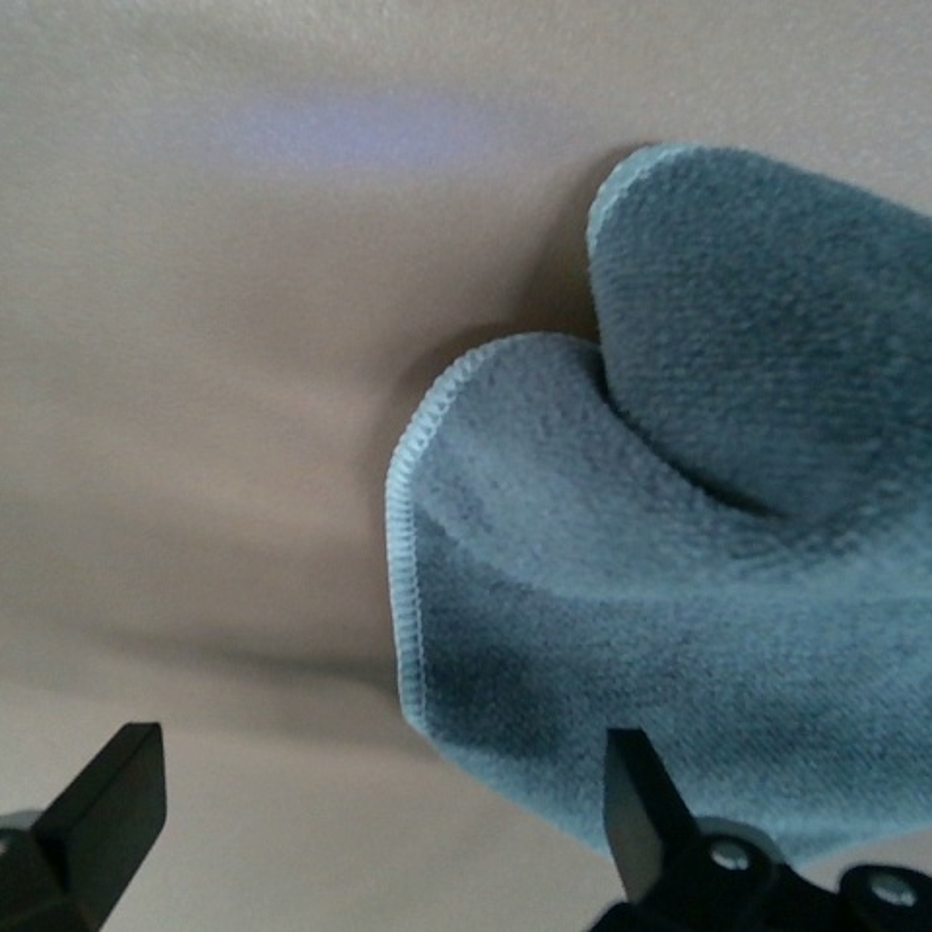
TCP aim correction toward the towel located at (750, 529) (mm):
right: 54, then up: 57
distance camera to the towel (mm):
107
